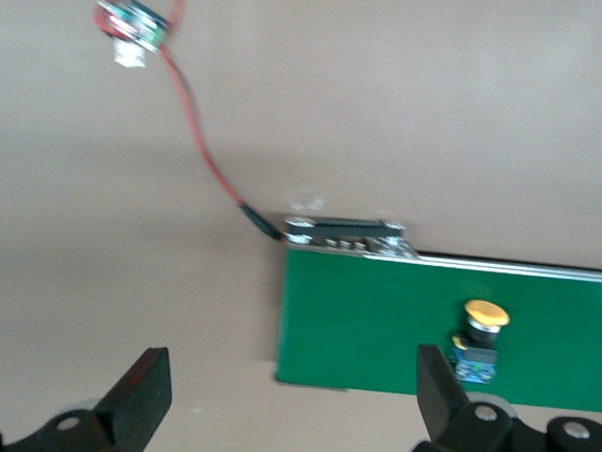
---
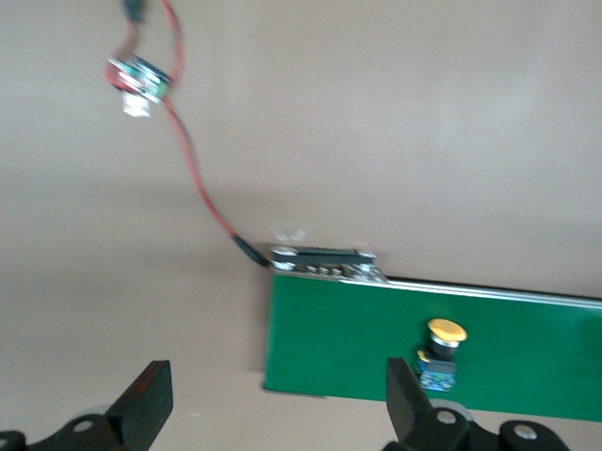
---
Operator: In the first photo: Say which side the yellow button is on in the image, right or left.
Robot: right
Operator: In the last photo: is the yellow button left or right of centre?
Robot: right
